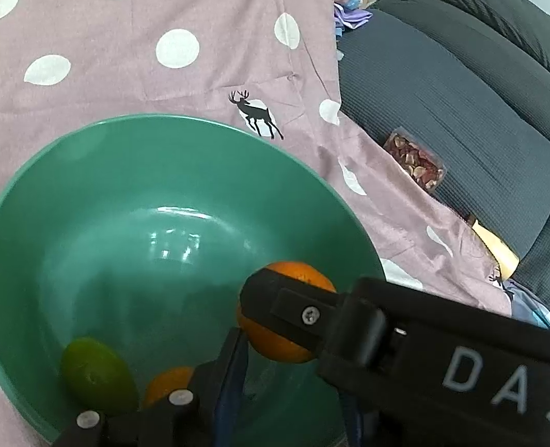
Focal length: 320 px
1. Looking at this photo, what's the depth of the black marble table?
The camera can't see the black marble table from here.
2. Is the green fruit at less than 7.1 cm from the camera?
no
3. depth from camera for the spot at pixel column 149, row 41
Estimated at 39.3 cm.
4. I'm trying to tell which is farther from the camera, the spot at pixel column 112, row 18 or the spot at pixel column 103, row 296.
The spot at pixel column 112, row 18 lies farther out.
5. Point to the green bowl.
column 35, row 251
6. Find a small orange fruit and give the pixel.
column 168, row 383
